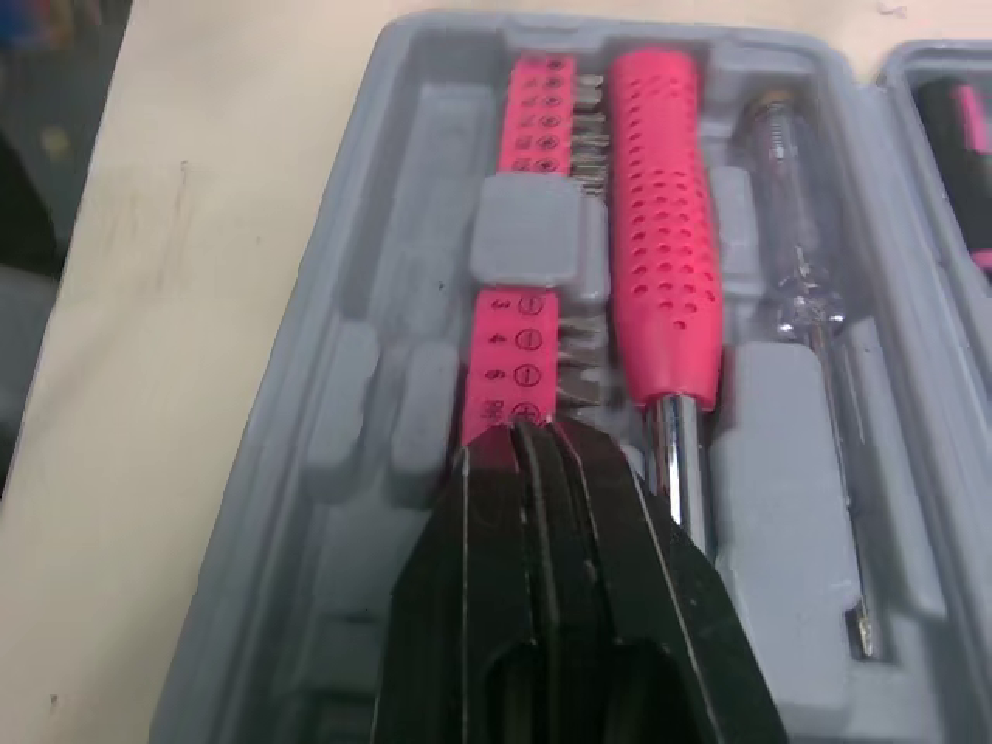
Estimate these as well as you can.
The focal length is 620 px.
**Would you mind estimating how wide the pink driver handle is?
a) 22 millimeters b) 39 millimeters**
a) 22 millimeters

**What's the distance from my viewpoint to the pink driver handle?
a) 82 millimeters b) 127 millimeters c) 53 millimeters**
b) 127 millimeters

